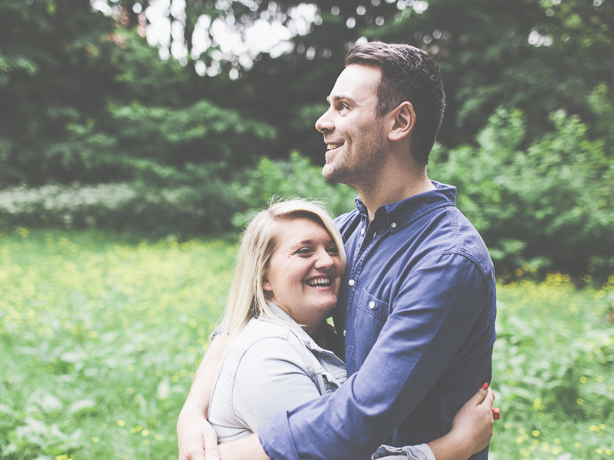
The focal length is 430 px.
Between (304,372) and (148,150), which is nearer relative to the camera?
(304,372)

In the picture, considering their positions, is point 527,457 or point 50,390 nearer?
point 527,457

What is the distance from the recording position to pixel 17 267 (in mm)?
7710

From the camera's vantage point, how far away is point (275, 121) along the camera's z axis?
649 inches

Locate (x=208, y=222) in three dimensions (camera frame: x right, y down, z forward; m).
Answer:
(-3.07, -0.24, 13.38)

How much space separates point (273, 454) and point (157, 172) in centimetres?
1159

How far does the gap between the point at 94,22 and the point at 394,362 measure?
49.8ft

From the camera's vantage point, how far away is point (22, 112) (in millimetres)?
12917

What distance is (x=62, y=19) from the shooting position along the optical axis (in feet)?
41.4

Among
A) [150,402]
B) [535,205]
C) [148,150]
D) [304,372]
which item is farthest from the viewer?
[148,150]

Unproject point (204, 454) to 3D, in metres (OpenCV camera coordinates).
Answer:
(-0.34, 0.75, 1.42)

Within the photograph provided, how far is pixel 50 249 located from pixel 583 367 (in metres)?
10.0

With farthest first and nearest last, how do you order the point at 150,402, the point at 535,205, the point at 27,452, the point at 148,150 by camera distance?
the point at 148,150, the point at 535,205, the point at 150,402, the point at 27,452

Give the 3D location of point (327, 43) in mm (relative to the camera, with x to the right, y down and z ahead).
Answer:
(746, -6701, 15340)

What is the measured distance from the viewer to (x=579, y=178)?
26.0 feet

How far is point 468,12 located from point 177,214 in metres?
10.7

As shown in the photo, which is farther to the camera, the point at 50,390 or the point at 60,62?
the point at 60,62

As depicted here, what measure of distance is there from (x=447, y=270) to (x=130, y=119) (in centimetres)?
1266

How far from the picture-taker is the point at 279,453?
1208mm

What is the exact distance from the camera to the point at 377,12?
637 inches

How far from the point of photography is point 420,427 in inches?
54.9

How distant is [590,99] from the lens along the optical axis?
9.64 metres

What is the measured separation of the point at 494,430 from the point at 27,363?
4167 millimetres
